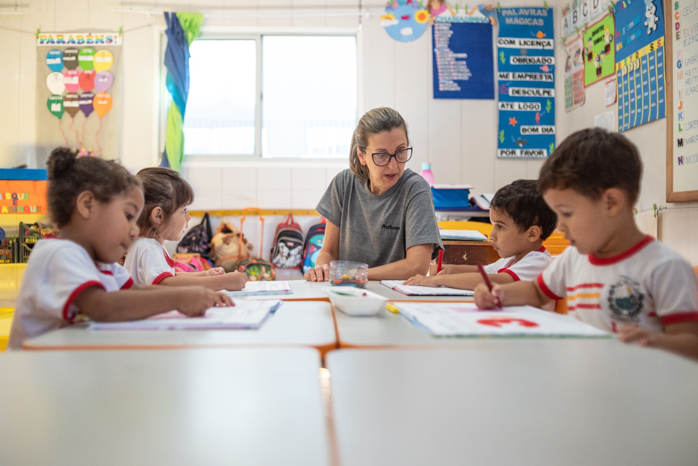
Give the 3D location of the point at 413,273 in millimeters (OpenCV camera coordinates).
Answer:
(220, 139, 1637)

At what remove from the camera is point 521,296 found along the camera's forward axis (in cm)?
97

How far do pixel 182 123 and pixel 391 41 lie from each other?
1.72 m

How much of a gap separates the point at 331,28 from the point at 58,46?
6.88 ft

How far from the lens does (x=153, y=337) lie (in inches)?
26.5

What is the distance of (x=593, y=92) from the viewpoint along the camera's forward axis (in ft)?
10.4

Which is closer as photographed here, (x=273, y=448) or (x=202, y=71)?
(x=273, y=448)

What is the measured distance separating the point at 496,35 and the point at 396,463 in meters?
3.91

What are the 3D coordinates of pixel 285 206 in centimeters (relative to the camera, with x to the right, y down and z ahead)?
(-49, -21, 373)

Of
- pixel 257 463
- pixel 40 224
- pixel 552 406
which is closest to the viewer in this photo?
pixel 257 463

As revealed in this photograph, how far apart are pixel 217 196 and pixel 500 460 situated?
3560 millimetres

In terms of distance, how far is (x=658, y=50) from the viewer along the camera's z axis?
2414 millimetres

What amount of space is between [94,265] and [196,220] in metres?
2.90

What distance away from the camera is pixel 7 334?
2.12 metres

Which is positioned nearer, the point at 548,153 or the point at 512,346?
the point at 512,346

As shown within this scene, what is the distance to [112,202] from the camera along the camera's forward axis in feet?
2.93

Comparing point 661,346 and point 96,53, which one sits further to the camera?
point 96,53

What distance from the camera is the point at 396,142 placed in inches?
69.8

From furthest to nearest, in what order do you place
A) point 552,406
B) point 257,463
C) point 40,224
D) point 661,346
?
point 40,224
point 661,346
point 552,406
point 257,463

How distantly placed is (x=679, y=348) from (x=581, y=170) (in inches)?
13.4

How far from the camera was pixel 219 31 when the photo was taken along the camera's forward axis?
376 centimetres

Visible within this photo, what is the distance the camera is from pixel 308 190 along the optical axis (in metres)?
3.74

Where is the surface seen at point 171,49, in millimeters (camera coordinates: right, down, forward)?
(-1333, -1382, 3619)
